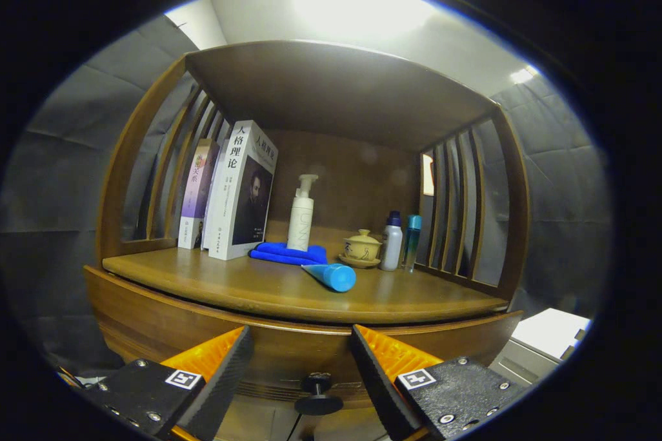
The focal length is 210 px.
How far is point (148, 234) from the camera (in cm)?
25.3
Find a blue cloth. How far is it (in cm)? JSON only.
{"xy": [271, 252], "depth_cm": 35.5}
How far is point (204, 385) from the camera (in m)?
0.064
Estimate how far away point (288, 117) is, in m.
0.408
